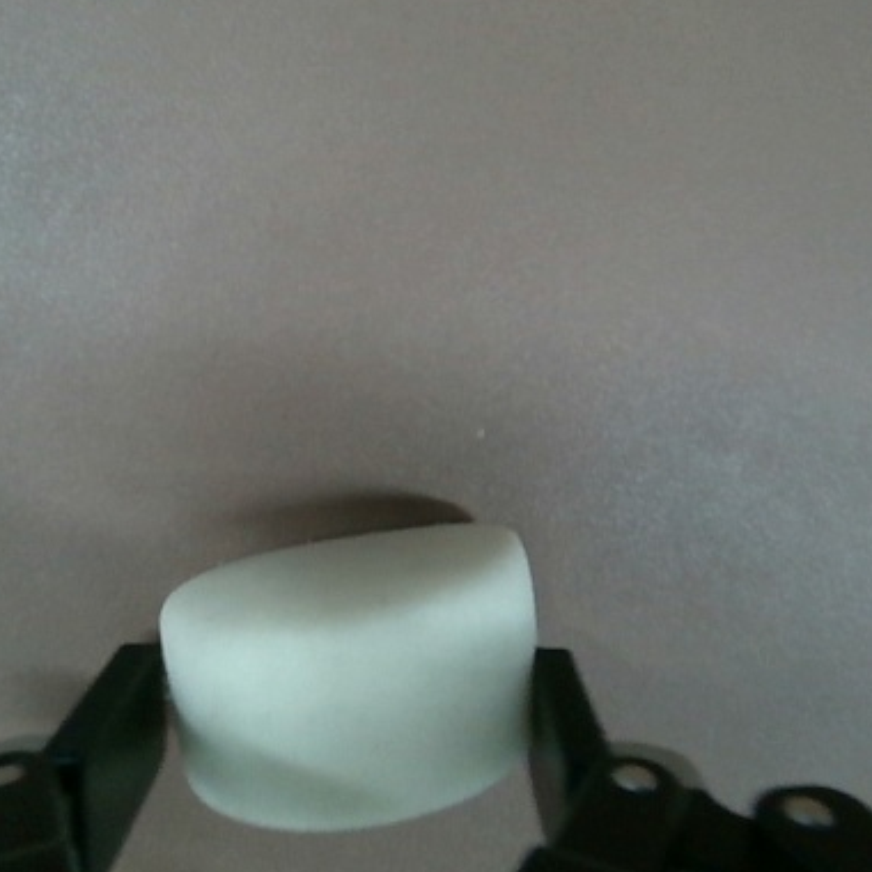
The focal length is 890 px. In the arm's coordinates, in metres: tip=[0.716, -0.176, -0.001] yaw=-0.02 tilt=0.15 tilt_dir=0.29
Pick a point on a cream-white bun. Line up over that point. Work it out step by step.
Cream-white bun: at (345, 675)
Spot straight below the gripper: (341, 720)
Offset right in the image ≈ -0.001 m
Offset up in the image ≈ 0.021 m
Image right, in the arm's axes = (cos(yaw), sin(yaw)) = (cos(-0.02), sin(-0.02)) = (1.000, -0.020)
Image up, in the arm's axes = (-sin(yaw), cos(yaw)) = (0.020, 1.000)
Move = offset right × image right + offset up × image up = -0.001 × (1.000, -0.020) + 0.021 × (0.020, 1.000) = (-0.001, 0.021) m
New position = tip + move = (0.716, -0.176) + (-0.001, 0.021) = (0.715, -0.155) m
Distance to move = √((-0.001)² + 0.021²) = 0.021 m
Lined up before moving (within 0.02 m)? 0.021 ≥ 0.02, so no
